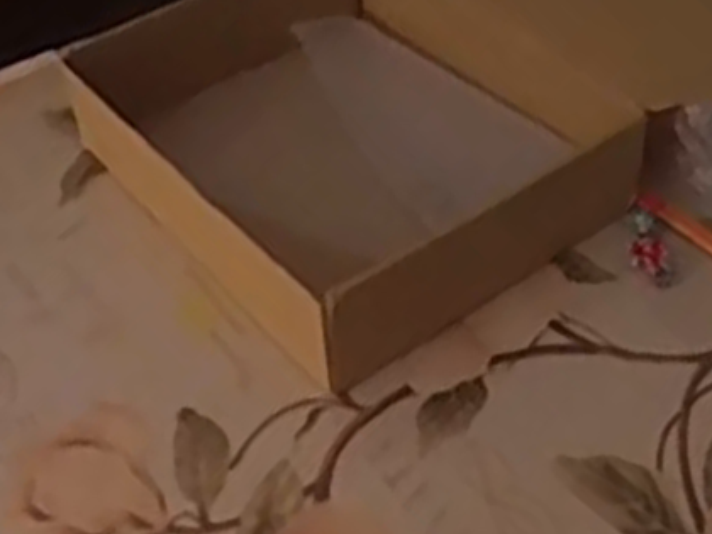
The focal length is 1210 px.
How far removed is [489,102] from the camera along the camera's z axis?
889 mm

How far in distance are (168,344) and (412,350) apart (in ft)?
0.500

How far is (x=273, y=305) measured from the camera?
771mm

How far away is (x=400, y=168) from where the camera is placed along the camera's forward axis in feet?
2.812

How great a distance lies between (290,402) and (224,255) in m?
0.132

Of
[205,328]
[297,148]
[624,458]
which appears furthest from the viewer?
[297,148]

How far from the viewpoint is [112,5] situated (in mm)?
1468

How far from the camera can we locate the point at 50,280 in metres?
0.802

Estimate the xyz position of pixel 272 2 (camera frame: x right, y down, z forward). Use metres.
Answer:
(-0.067, -0.209, 0.947)

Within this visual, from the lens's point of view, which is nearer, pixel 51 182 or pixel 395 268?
pixel 395 268

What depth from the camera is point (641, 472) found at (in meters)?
0.675

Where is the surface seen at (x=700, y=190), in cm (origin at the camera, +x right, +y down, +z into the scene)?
(23.2, -5.1, 80.1)

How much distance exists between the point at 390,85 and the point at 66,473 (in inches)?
15.36

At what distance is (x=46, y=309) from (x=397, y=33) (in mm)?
362

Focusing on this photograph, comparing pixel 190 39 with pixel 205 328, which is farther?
pixel 190 39

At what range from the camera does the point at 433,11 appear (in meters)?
0.913

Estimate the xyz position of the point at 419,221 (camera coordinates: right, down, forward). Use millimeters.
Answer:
(42, -31, 805)

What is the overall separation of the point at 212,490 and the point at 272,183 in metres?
0.248

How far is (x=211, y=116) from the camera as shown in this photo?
888mm

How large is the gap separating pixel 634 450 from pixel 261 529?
211 mm

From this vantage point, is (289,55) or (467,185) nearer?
(467,185)

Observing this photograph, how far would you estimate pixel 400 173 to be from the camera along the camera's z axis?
85.4cm

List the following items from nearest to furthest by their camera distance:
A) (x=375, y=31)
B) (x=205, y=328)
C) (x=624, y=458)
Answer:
1. (x=624, y=458)
2. (x=205, y=328)
3. (x=375, y=31)
